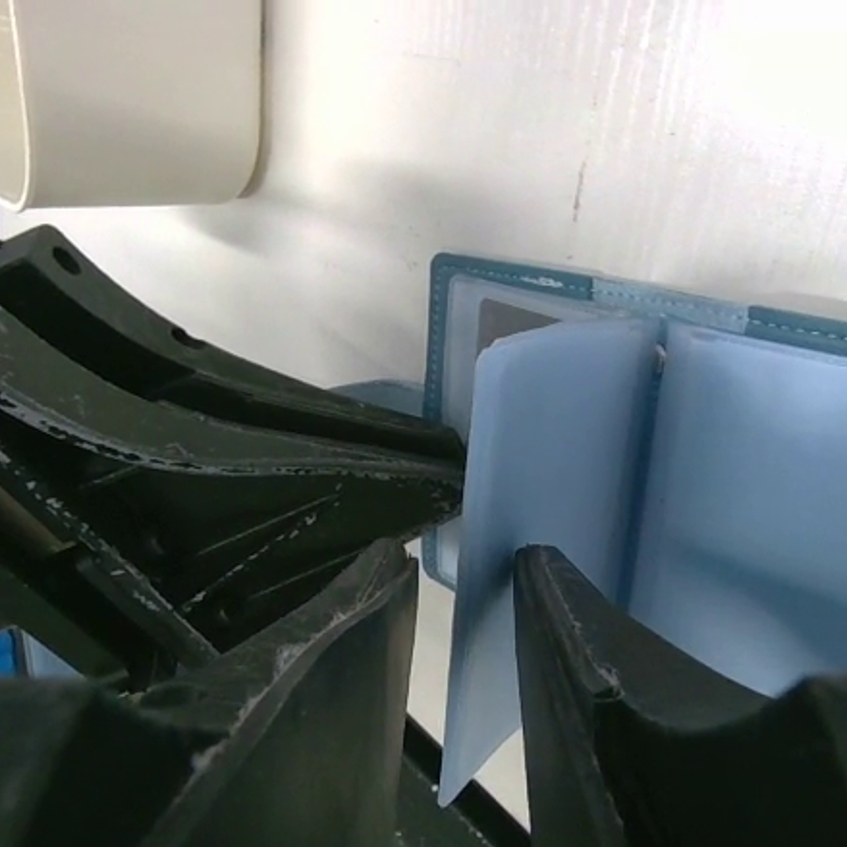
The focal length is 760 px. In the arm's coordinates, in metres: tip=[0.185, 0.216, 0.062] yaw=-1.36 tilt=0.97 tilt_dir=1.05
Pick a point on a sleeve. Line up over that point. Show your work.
Sleeve: at (541, 502)
Spot straight below the gripper: (631, 497)
Offset right in the picture ~ 0.012 m, after correcting for the viewing angle (in raw pixels, the point is left of the landing spot)
Offset up in the picture ~ 0.013 m
Picture right, in the arm's axes = (cos(yaw), sin(yaw)) = (cos(-1.36), sin(-1.36)) = (0.209, -0.978)
Picture up, in the arm's axes = (-sin(yaw), cos(yaw)) = (0.978, 0.209)
Move = offset right * picture right + offset up * picture up = 0.012 * (0.209, -0.978) + 0.013 * (0.978, 0.209) = (0.015, -0.009) m
New position = tip + move = (0.185, 0.216) + (0.015, -0.009) = (0.200, 0.207) m
Length of the move = sqrt(0.015**2 + (-0.009)**2) = 0.017 m
Lined up before moving (within 0.02 m)? 0.017 < 0.02, so yes
